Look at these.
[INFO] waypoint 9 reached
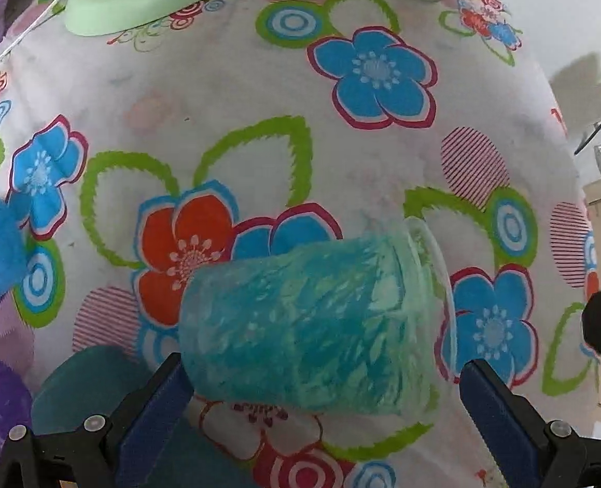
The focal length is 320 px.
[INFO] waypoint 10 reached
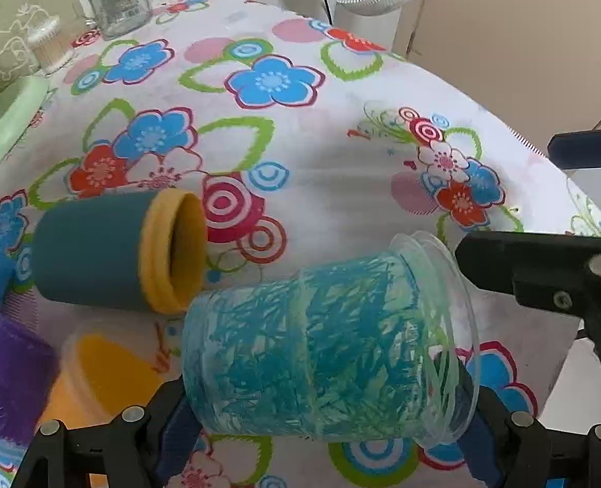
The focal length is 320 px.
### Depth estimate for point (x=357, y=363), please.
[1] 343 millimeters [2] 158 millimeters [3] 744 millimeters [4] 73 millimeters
[4]

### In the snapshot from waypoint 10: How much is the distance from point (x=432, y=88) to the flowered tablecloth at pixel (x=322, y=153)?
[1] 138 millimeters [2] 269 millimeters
[1]

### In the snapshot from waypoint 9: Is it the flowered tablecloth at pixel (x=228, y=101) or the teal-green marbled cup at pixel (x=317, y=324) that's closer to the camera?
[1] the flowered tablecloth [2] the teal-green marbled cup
[2]

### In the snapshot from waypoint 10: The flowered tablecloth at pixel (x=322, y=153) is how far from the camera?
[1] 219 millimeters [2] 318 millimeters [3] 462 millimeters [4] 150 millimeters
[1]

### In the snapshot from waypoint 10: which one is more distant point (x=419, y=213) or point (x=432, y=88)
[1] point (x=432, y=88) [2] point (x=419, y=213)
[1]

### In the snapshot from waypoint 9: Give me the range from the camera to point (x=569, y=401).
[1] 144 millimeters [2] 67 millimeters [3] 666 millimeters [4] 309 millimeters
[1]

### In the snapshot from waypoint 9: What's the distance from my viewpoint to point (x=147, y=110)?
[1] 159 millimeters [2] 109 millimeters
[1]

